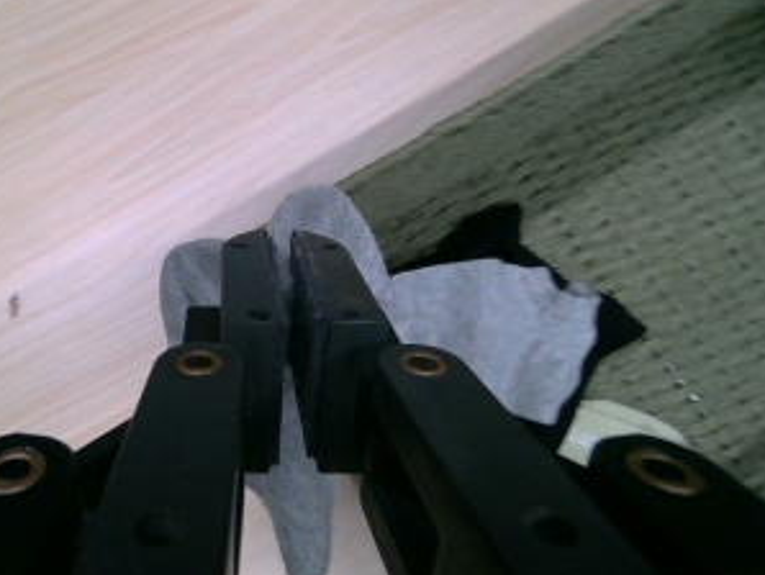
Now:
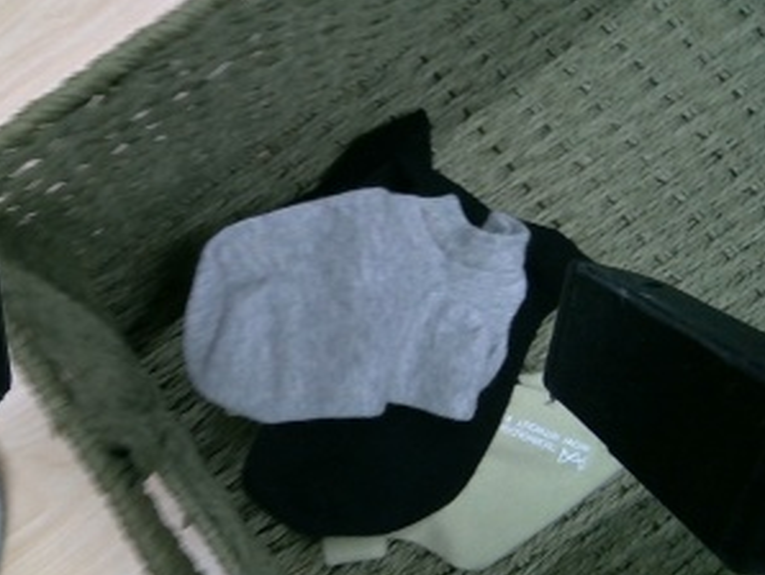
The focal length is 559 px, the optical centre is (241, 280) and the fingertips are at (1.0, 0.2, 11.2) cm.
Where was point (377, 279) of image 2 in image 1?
[493, 321]
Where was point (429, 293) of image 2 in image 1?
[527, 334]
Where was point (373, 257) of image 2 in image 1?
[491, 306]
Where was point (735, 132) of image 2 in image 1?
[747, 235]
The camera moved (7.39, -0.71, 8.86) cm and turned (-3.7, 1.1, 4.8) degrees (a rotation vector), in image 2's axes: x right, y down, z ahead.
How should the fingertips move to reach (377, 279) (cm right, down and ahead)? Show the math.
In image 1: (493, 321)
Lens distortion: small
Corrected for the turn = (493, 321) rotated by (3.7, -1.1, -4.8) degrees = (481, 264)
Parallax in x = 481 − 377 = 104 px
Pixels from centre = 481 − 241 = 240 px
Depth = (focal length × move right − pixels from centre × move ahead) ÷ parallax = (559 × 7.39 − 240 × 8.86) ÷ 104 = (4131.01 − 2126.4) ÷ 104 = 2004.61 ÷ 104 = 19.3 cm
Right of the camera = (x − centre x) × depth ÷ focal length = (377 − 241) × 19.3 ÷ 559 = 4.7 cm
Down from the camera = (y − centre y) × depth ÷ focal length = (279 − 280) × 19.3 ÷ 559 = 0.0 cm
Offset = (right, down, depth) − fingertips = (4.7, 0.0, 19.3) − (1.0, 0.2, 11.2) = (3.7, -0.2, 8.1) cm
Between the fingers? no
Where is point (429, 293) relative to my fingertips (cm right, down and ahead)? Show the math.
In image 1: (527, 334)
Lens distortion: small
Corrected for the turn = (527, 334) rotated by (3.7, -1.1, -4.8) degrees = (515, 274)
Parallax in x = 515 − 429 = 86 px
Pixels from centre = 515 − 241 = 274 px
Depth = (focal length × move right − pixels from centre × move ahead) ÷ parallax = (559 × 7.39 − 274 × 8.86) ÷ 86 = (4131.01 − 2427.64) ÷ 86 = 1703.37 ÷ 86 = 19.8 cm
Right of the camera = (x − centre x) × depth ÷ focal length = (429 − 241) × 19.8 ÷ 559 = 6.7 cm
Down from the camera = (y − centre y) × depth ÷ focal length = (293 − 280) × 19.8 ÷ 559 = 0.5 cm
Offset = (right, down, depth) − fingertips = (6.7, 0.5, 19.8) − (1.0, 0.2, 11.2) = (5.7, 0.3, 8.6) cm
Between the fingers? no
